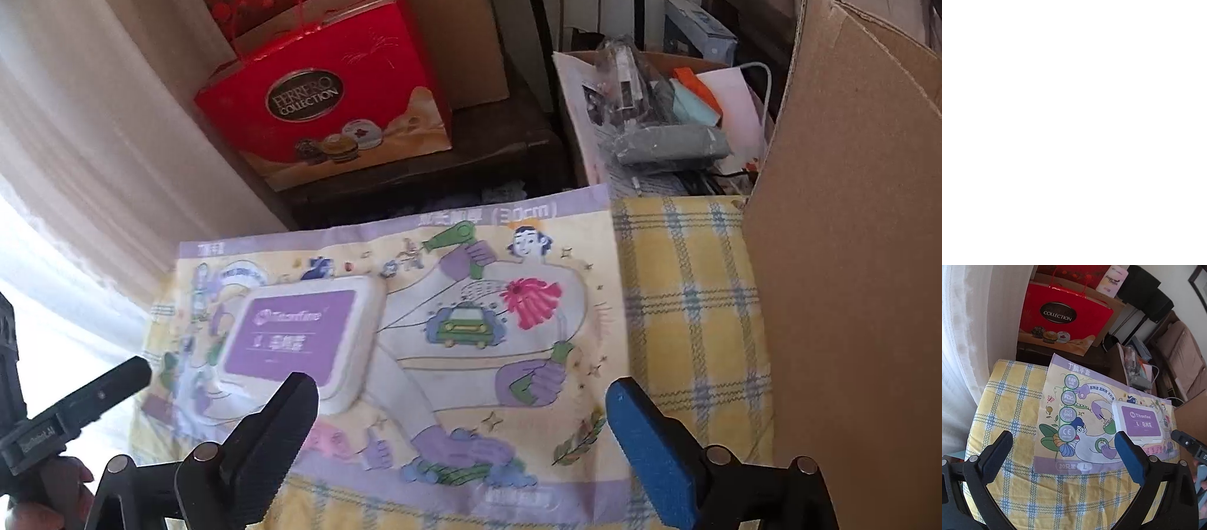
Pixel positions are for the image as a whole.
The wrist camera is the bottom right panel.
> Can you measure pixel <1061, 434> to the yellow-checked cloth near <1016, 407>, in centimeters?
approx 6.0 centimeters
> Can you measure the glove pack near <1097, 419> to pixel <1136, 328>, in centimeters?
approx 84.6 centimeters
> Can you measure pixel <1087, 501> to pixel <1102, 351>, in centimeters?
approx 59.8 centimeters
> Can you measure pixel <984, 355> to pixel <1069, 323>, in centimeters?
approx 31.8 centimeters
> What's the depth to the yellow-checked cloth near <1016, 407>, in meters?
0.134 meters.
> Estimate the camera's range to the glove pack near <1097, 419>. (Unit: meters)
0.155 meters or so.
